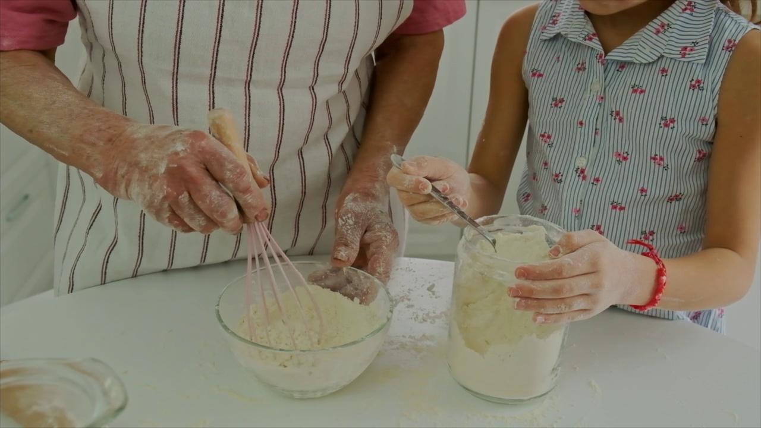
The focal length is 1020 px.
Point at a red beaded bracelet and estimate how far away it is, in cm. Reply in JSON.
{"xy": [657, 276], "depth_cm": 110.5}
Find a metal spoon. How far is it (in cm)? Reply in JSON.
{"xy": [451, 206], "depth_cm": 108.4}
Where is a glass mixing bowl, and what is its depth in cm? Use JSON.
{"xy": [304, 362], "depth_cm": 100.8}
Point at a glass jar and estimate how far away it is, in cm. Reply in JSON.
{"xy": [494, 317], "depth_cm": 102.1}
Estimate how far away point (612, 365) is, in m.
1.11
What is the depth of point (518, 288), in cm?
97.3
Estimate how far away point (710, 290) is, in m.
1.17
